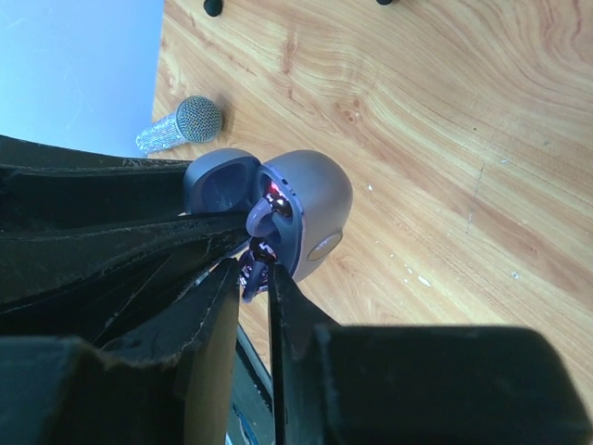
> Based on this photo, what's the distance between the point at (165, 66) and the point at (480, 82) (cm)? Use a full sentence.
Measured in 3D, the distance from the point at (165, 66) to the point at (480, 82) is 47.7 centimeters.
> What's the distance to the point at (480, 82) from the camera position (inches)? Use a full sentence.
From the lens, the point at (480, 82) is about 8.2 inches away.
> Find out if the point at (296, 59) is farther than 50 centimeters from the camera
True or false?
False.
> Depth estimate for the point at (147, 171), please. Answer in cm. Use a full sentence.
The camera is separated from the point at (147, 171) by 12.7 centimeters.
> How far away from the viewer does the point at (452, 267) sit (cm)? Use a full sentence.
The point at (452, 267) sits 23.1 centimeters from the camera.
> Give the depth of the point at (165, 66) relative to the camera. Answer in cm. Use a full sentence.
Relative to the camera, the point at (165, 66) sits at a depth of 56.0 centimeters.
